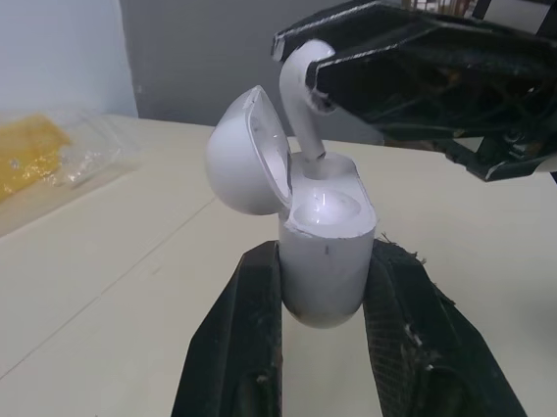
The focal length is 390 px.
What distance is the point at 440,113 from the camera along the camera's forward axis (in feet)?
0.279

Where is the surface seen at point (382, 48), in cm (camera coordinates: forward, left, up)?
(7.1, -1.9, 3.0)

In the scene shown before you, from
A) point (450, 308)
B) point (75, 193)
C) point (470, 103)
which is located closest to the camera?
point (450, 308)

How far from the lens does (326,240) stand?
0.073 meters

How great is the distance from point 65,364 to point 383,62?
26.1 centimetres

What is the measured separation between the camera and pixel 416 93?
3.12 inches

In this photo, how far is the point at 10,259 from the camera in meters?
0.343

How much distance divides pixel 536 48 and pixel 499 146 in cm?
3.1

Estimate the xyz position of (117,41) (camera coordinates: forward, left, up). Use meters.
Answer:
(0.753, 0.310, 0.322)

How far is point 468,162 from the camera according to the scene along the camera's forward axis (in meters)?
0.116

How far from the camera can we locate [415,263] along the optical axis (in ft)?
0.252

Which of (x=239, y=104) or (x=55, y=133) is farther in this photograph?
(x=55, y=133)

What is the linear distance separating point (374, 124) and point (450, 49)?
0.82 inches

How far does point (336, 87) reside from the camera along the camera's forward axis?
0.074 metres

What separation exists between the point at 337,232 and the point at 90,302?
0.273m

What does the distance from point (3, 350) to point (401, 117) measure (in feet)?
0.945

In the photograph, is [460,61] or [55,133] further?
[55,133]

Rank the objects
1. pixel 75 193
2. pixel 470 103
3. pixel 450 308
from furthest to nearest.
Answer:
1. pixel 75 193
2. pixel 470 103
3. pixel 450 308

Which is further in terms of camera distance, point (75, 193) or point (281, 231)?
point (75, 193)

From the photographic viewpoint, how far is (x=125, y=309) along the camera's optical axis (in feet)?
0.931

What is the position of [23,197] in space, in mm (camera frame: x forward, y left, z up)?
(445, 292, 13)

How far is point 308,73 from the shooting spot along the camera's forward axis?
74 mm

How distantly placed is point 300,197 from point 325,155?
15 mm
